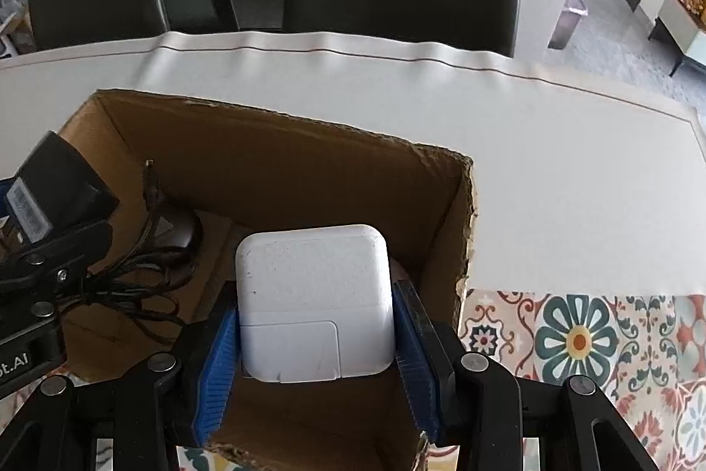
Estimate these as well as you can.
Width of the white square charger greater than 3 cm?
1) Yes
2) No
1) Yes

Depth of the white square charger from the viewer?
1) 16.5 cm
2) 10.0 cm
2) 10.0 cm

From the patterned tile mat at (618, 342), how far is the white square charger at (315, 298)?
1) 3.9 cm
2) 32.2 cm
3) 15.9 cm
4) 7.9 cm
2) 32.2 cm

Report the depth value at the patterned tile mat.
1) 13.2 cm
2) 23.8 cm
2) 23.8 cm

